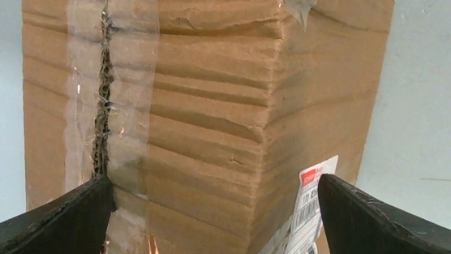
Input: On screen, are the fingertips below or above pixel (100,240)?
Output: Above.
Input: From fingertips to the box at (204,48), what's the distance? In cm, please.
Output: 6.3 cm.
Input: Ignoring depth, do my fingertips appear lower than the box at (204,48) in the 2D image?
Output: Yes.
